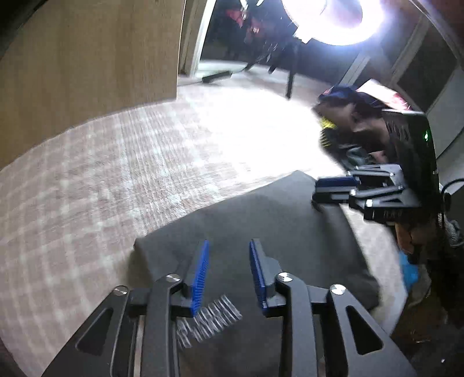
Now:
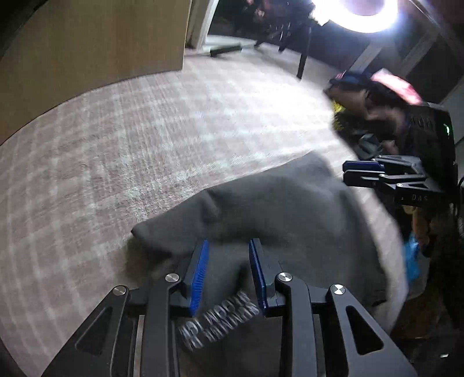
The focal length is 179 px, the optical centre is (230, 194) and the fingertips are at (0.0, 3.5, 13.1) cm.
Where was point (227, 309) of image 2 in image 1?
[214, 314]
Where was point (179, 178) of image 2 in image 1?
[174, 201]
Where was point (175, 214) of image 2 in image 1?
[171, 230]
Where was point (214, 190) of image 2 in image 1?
[205, 209]
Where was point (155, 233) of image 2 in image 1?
[154, 246]
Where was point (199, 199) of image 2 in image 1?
[192, 217]
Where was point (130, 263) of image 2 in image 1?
[132, 275]
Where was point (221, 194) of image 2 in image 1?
[212, 212]
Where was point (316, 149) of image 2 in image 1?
[301, 168]
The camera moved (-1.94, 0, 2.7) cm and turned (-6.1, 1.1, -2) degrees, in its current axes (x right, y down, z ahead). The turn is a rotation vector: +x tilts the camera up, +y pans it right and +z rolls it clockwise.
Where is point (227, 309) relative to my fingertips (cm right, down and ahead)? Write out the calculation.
Match in image 1: (214, 314)
Lens distortion: too large to triangulate
Estimated depth ≈ 11.2 cm
Right of the camera ≈ -0.2 cm
Down from the camera ≈ 8.5 cm
Offset = (right, down, depth) − fingertips = (-0.2, 8.5, 11.2) − (0.0, 3.5, 13.1) = (-0.2, 5.0, -1.9) cm
Between the fingers? no
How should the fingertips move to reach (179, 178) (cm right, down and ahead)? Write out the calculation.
Match in image 1: (174, 201)
Lens distortion: small
With the camera's turn undone = (174, 201) rotated by (6.1, -1.1, 2) degrees = (170, 180)
Disparity in x = 170 − 179 = -9 px, too small to triangulate
Estimated depth ≈ 18.8 cm
Right of the camera = (x − centre x) × depth ÷ focal length = (179 − 230) × 18.8 ÷ 179 = -5.4 cm
Down from the camera = (y − centre y) × depth ÷ focal length = (178 − 194) × 18.8 ÷ 179 = -1.7 cm
Offset = (right, down, depth) − fingertips = (-5.4, -1.7, 18.8) − (0.0, 3.5, 13.1) = (-5.4, -5.2, 5.7) cm
Between the fingers? no
